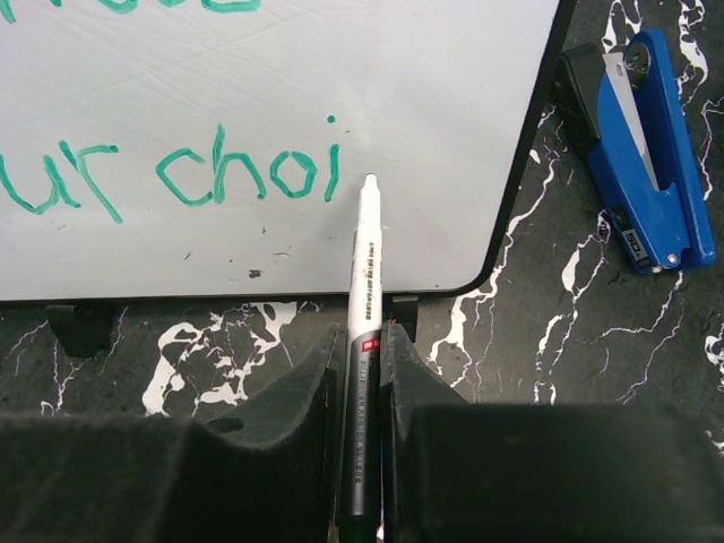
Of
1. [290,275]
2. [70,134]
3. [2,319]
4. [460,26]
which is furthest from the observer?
[2,319]

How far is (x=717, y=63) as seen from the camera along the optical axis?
1.072 feet

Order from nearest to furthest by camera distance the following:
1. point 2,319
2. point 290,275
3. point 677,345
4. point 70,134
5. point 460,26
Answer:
point 460,26 < point 70,134 < point 290,275 < point 2,319 < point 677,345

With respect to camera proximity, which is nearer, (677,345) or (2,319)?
(2,319)

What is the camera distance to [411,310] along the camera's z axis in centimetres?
24.8

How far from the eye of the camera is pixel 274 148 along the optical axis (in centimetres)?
19.0

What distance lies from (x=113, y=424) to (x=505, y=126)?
18.2cm

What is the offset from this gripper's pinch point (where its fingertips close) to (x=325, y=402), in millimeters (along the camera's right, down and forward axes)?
(-8, 6, -53)

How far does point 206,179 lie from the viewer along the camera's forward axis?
198 mm

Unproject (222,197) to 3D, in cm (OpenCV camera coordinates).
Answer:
(-5.7, -3.0, 20.5)

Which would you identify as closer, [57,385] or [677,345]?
[57,385]

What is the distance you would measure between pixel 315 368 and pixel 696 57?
367 millimetres

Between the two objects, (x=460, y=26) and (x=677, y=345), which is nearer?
(x=460, y=26)

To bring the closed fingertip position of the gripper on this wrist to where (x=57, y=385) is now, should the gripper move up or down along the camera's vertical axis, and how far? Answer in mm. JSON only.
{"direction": "down", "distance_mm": 39}

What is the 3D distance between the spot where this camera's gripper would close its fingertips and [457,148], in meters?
0.090

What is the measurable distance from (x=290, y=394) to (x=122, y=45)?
13.2cm

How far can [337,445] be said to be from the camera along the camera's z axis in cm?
11.0

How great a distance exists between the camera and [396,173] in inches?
7.89

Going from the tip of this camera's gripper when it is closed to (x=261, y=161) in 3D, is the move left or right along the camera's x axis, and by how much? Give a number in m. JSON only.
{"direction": "left", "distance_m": 0.040}

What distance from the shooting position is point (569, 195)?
297 mm

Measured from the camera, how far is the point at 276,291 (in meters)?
0.246

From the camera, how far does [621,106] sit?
285mm

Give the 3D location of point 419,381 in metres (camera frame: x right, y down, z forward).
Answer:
(0.012, 0.022, 0.099)

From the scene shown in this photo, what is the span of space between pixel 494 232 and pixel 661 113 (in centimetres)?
14.8

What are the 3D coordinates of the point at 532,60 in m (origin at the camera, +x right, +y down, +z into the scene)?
(0.060, -0.074, 0.170)

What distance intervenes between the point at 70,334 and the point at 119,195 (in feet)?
0.258

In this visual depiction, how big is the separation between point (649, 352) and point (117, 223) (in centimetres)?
29.0
